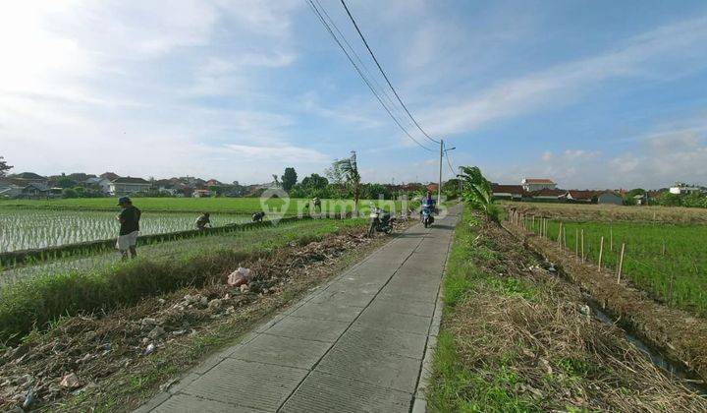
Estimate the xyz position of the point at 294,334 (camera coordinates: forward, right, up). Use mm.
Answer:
(4398, -693, -1494)

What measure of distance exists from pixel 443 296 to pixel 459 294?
30cm

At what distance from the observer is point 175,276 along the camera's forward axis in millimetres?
7203

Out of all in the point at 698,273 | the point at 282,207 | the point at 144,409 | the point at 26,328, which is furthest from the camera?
the point at 282,207

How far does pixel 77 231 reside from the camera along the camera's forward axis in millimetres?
15391

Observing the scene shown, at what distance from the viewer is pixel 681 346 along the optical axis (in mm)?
6008

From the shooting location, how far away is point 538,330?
398 centimetres

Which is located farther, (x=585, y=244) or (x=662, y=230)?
(x=662, y=230)

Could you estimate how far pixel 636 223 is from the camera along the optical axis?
2916cm

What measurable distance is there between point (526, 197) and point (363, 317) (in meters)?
80.2

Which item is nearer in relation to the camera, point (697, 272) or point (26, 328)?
point (26, 328)

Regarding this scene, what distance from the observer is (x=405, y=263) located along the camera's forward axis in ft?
29.2

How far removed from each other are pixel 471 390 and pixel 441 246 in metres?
8.67

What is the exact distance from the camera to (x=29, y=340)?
4.23 metres

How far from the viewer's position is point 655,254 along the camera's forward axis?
14.1 meters

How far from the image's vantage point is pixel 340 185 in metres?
26.0

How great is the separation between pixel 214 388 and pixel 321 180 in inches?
1696

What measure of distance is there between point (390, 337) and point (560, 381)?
1.80m

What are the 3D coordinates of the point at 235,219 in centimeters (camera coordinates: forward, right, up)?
(2298, -721, -81)

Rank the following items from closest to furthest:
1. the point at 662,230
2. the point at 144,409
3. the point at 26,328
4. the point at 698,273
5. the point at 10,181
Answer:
the point at 144,409 < the point at 26,328 < the point at 698,273 < the point at 662,230 < the point at 10,181

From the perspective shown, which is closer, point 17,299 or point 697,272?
point 17,299

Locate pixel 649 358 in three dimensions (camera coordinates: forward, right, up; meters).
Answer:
(4.30, 3.37, -1.73)

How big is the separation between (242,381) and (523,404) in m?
2.31
